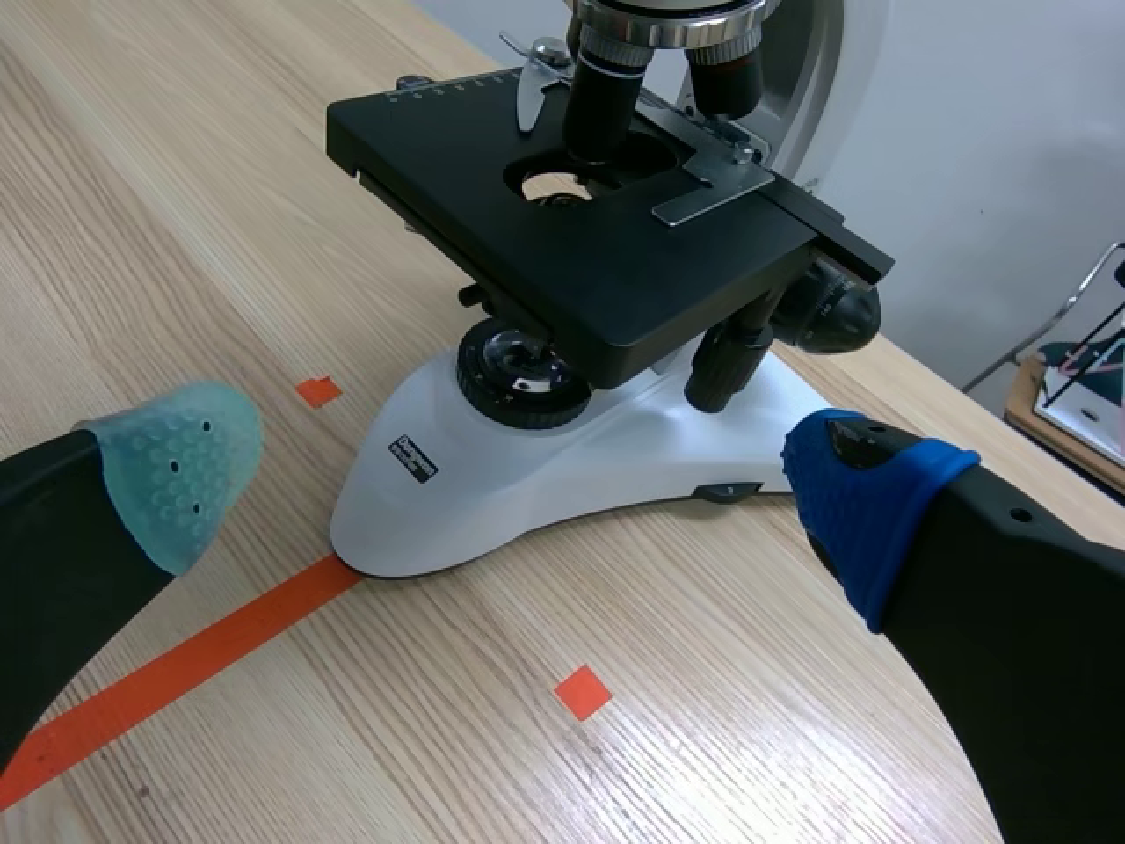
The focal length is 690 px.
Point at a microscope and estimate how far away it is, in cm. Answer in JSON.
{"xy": [616, 378], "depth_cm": 19.5}
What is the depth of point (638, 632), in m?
0.336
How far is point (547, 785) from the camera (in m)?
0.281
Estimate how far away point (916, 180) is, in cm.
123.6
